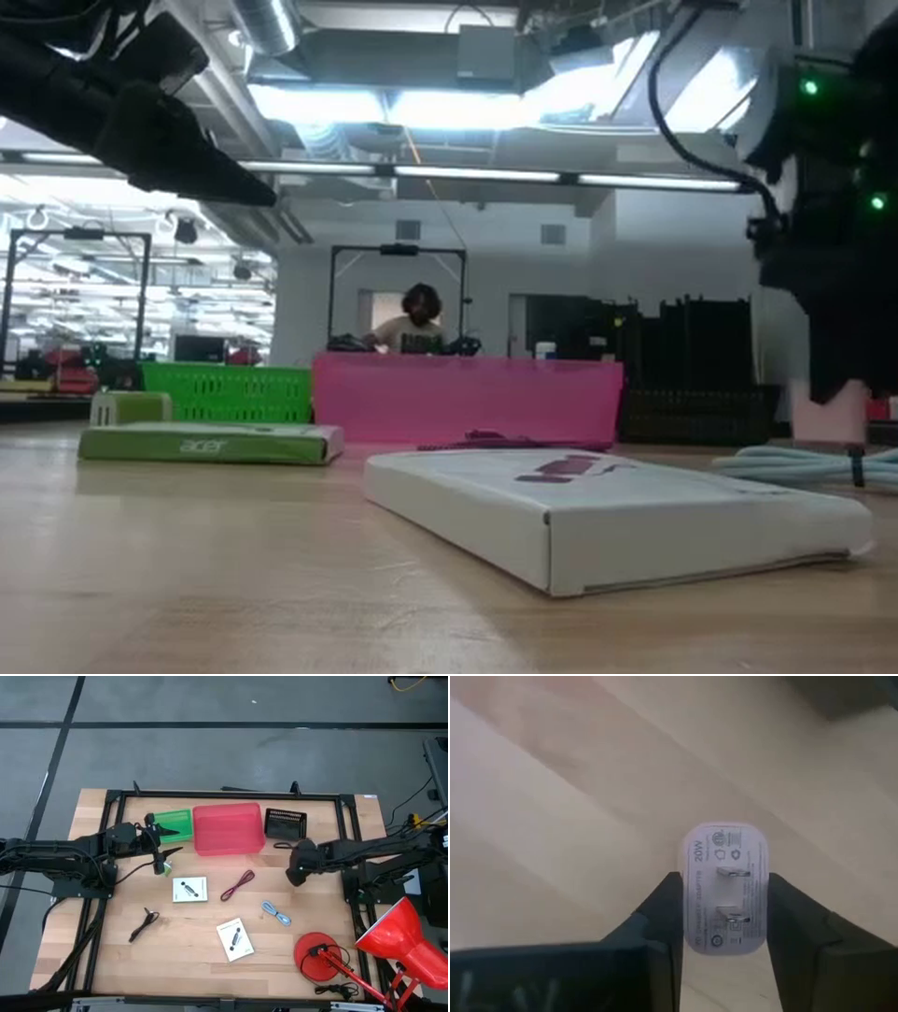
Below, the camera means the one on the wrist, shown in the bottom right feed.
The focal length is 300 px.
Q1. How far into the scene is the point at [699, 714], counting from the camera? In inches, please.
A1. 5.9 in

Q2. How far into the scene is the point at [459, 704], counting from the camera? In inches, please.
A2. 5.9 in

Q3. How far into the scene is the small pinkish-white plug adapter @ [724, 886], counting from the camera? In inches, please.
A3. 3.8 in

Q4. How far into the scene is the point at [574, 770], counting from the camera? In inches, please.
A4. 5.9 in

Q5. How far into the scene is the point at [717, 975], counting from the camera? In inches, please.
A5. 5.8 in

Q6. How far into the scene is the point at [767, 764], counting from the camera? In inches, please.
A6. 5.9 in

